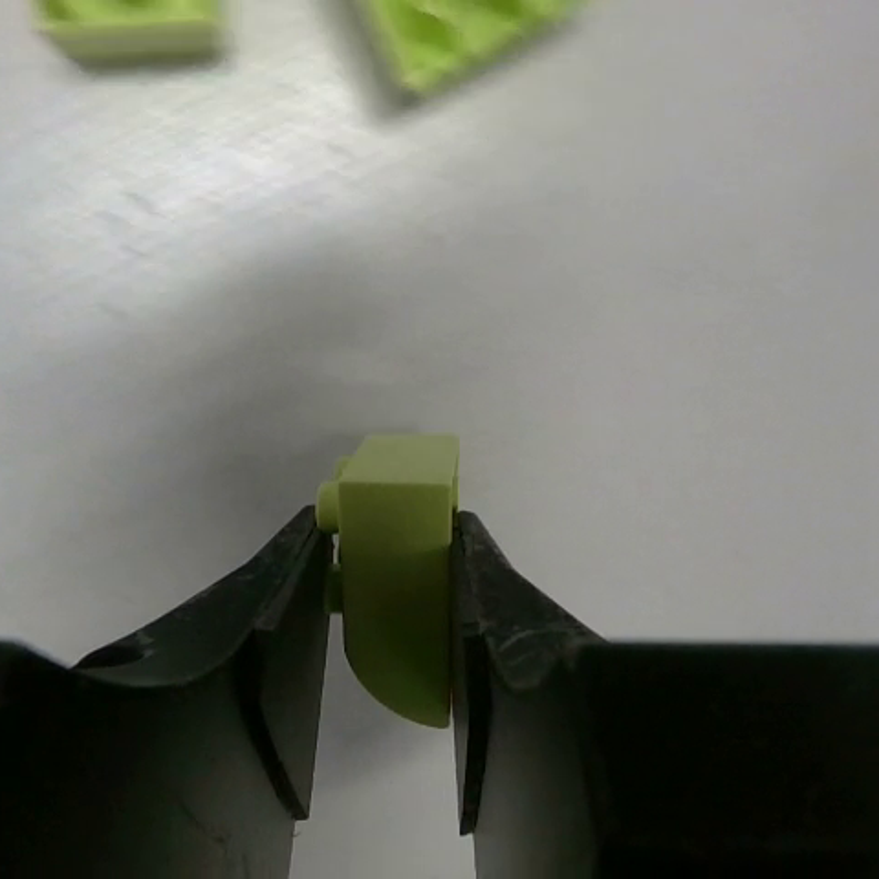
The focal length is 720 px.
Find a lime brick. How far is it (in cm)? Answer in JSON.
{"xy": [398, 596], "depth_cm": 12.7}
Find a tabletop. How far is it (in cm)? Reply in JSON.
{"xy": [724, 293], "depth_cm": 19.3}
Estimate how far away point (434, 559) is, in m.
0.125
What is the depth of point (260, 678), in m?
0.077
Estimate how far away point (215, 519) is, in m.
0.178
